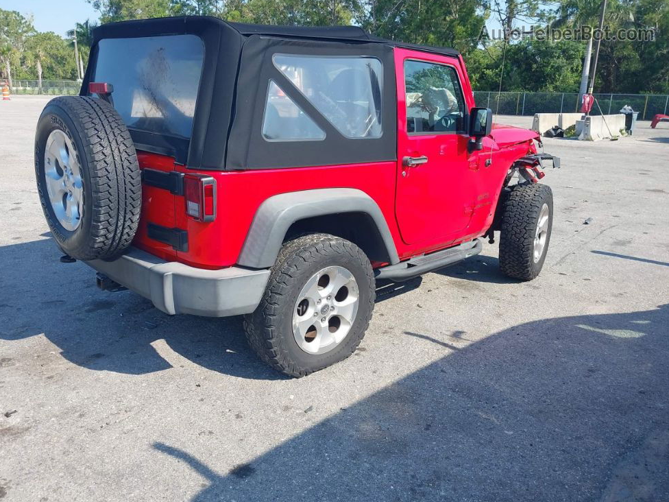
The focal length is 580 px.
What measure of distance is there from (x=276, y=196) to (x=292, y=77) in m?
0.70

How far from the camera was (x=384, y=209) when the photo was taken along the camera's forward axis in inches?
151

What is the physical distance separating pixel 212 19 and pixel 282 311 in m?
1.64

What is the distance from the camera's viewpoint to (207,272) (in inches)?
123

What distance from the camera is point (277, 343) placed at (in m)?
3.34

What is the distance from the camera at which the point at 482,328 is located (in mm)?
4438

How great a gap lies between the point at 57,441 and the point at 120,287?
123 cm

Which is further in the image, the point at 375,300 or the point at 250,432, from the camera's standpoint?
the point at 375,300

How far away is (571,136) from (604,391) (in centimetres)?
2178

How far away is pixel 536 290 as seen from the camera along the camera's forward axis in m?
5.35

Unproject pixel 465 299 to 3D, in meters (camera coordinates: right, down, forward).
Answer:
(1.14, 0.42, 5.06)

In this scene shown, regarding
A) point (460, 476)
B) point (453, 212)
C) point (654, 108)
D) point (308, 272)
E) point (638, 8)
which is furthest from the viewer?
point (638, 8)

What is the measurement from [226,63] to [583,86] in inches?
1241

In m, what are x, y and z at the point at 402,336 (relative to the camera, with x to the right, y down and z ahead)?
(0.50, 0.63, 4.25)

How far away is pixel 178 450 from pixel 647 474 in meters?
2.28

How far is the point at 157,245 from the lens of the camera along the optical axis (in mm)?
3408

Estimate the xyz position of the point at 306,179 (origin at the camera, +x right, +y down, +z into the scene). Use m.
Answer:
(-0.16, -0.42, 3.37)

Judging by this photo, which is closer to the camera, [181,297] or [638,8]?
[181,297]

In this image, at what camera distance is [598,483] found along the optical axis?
2702mm

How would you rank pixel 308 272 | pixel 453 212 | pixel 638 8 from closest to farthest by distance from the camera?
1. pixel 308 272
2. pixel 453 212
3. pixel 638 8

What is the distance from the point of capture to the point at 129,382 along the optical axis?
11.5 ft

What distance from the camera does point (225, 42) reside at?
3064 mm

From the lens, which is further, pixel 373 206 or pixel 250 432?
pixel 373 206
